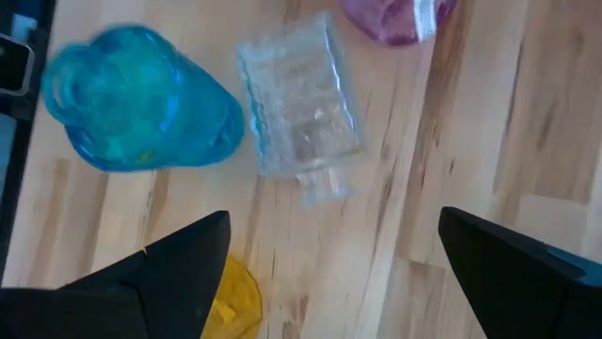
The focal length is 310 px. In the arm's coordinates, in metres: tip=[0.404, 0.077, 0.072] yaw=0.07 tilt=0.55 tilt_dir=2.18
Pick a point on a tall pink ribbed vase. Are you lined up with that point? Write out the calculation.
Tall pink ribbed vase: pixel (398, 22)
Spot straight below the gripper: (363, 213)
Gap right in the picture ≈ 0.024 m
Gap up in the picture ≈ 0.093 m
Picture right, in the arm's axes = (cos(yaw), sin(yaw)) = (cos(0.07), sin(0.07)) = (0.998, 0.070)
Picture up, in the arm's axes = (-sin(yaw), cos(yaw)) = (-0.070, 0.998)
Move = gap right × picture right + gap up × picture up = 0.024 × (0.998, 0.070) + 0.093 × (-0.070, 0.998) = (0.017, 0.094) m
Target = tip + move = (0.404, 0.077) + (0.017, 0.094) = (0.421, 0.171) m
Distance to move = √(0.017² + 0.094²) = 0.096 m
Lined up (within 0.02 m)? 0.096 ≥ 0.02, so no
